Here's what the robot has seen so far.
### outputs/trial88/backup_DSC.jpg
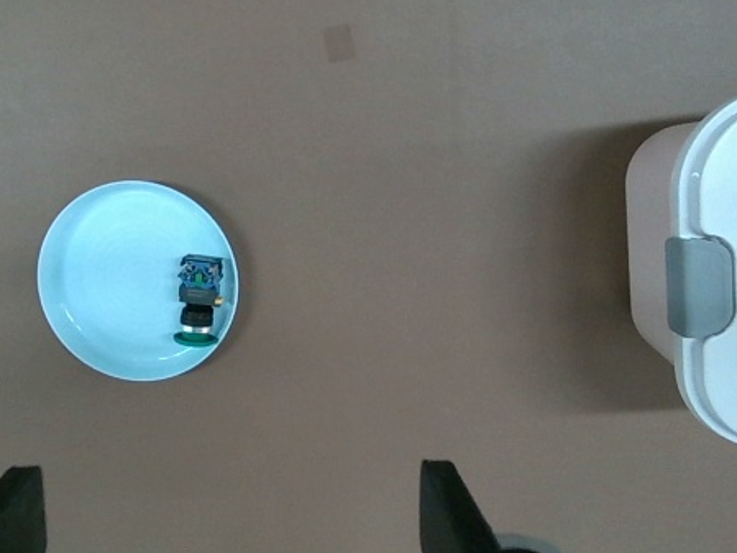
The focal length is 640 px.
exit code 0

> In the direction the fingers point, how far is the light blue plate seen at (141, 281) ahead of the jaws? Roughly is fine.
Approximately 424mm
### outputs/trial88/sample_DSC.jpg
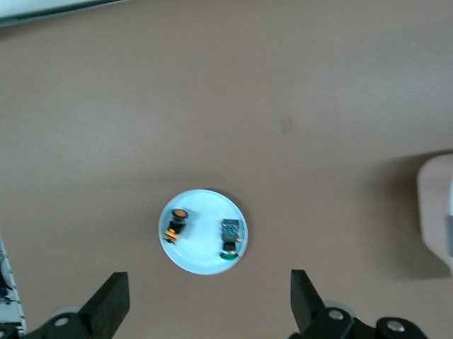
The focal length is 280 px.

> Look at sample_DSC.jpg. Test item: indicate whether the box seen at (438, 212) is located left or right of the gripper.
Right
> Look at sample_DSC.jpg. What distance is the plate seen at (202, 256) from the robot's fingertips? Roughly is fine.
Approximately 447mm
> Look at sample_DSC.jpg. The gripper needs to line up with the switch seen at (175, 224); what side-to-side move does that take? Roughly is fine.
Left: 98mm
